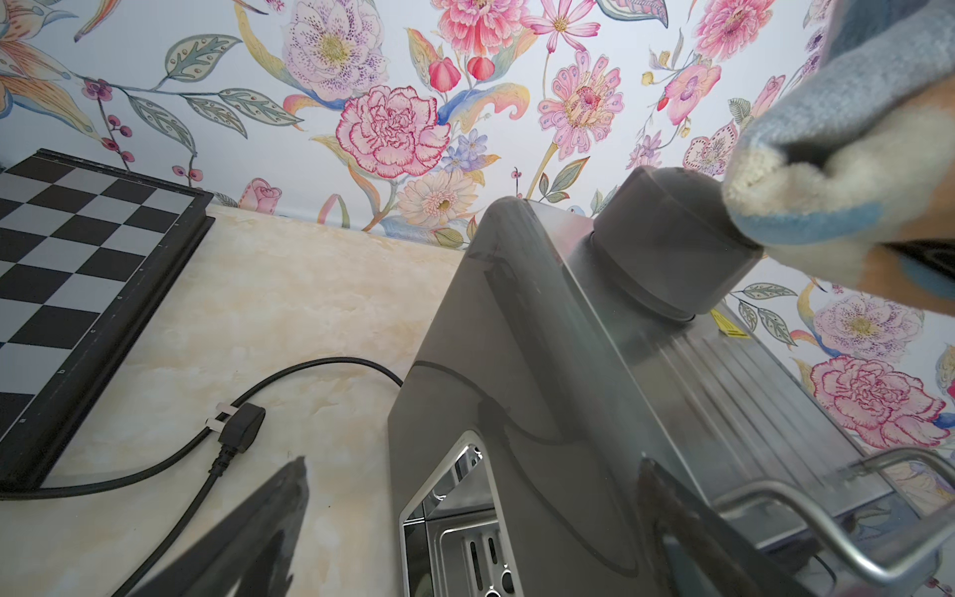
Q: In the camera on the hand, the round grey knob at (x=665, y=243) is how much up or down from the gripper center line, in meters?
A: up 0.039
Q: What distance along the pointing axis separates the jaws from the round grey knob at (x=665, y=243), in meters? Number only.
A: 0.078
Q: Is the round grey knob at (x=665, y=243) to the gripper's left or to its right?
A: right
